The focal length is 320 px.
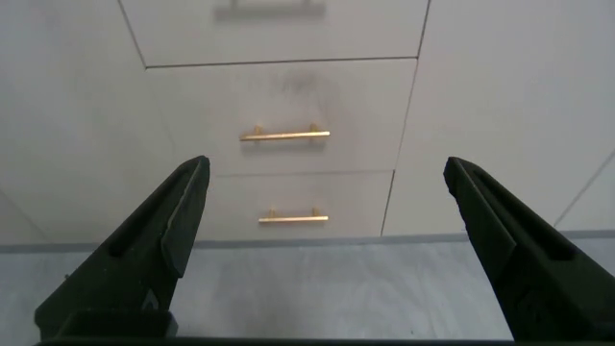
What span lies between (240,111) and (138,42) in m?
0.16

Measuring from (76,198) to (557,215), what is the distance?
1.05 meters

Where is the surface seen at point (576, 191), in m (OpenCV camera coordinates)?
(0.563, 0.038, 0.646)

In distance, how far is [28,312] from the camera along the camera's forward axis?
75.3cm

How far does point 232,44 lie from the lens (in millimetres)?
411

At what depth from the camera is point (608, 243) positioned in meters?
0.81

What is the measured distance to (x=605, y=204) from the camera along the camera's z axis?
68.5 centimetres

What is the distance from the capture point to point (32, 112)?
48.6 centimetres

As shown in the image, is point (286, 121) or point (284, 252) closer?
point (286, 121)

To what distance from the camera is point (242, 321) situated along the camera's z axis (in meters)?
0.70

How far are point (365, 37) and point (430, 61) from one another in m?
0.10

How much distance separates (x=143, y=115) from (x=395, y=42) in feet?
1.27

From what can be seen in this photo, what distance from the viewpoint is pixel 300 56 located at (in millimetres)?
423

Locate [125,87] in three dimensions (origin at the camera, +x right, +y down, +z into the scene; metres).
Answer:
(-0.261, -0.124, 0.454)

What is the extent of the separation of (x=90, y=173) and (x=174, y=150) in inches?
7.29

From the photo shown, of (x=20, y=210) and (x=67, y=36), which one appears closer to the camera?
(x=67, y=36)

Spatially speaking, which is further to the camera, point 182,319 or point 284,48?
point 182,319

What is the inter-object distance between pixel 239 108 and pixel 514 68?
0.40m

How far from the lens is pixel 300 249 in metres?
0.82

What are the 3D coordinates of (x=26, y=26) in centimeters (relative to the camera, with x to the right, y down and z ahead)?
(-34.9, -18.4, 39.1)

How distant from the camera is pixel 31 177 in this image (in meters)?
0.59
